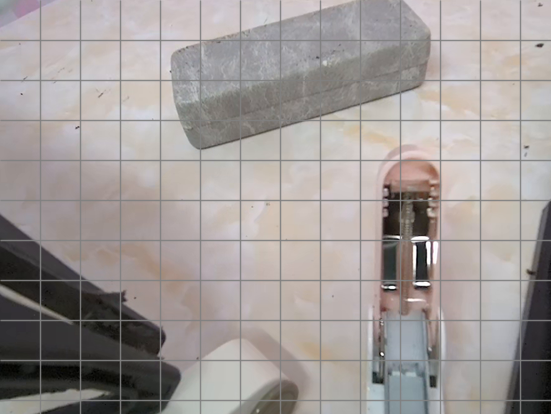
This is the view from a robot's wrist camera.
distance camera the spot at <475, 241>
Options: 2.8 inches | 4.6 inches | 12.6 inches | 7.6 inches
7.6 inches
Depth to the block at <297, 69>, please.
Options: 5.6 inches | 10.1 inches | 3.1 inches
10.1 inches
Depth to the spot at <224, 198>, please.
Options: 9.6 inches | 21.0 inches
9.6 inches
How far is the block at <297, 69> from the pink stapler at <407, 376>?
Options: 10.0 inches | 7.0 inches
7.0 inches
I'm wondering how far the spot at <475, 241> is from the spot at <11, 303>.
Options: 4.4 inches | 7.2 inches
7.2 inches
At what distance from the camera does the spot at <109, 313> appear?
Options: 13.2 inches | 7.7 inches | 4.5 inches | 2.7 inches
4.5 inches
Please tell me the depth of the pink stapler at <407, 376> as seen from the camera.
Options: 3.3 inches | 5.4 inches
5.4 inches
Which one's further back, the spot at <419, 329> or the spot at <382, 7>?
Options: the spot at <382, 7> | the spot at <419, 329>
the spot at <382, 7>
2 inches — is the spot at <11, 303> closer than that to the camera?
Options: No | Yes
No
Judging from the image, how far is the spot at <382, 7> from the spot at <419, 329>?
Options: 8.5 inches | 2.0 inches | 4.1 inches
8.5 inches
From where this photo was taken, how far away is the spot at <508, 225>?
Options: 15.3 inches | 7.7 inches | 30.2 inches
7.7 inches
